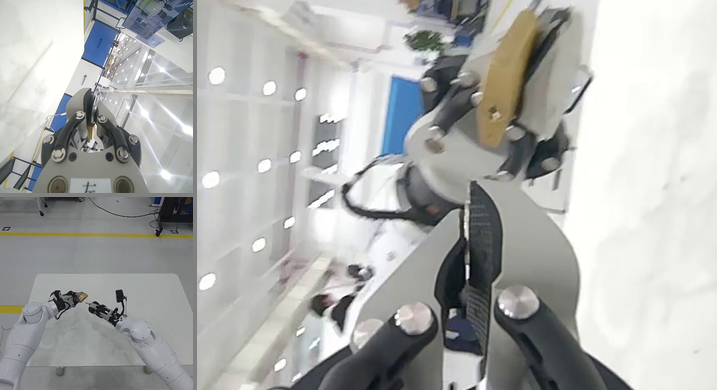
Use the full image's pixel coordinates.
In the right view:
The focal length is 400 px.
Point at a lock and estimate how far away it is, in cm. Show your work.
Pixel: (509, 71)
Edge pixels: (486, 70), (525, 81)
Size in pixels = sqrt((525 - 486)**2 + (81 - 70)**2) = 41 px
Actual size ~ 1.6 cm
Depth = focal length * actual size / size in pixels = 400 * 1.6 / 41 = 15.6 cm
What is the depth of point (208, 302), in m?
4.67
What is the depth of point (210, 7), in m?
4.12
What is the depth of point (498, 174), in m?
0.21
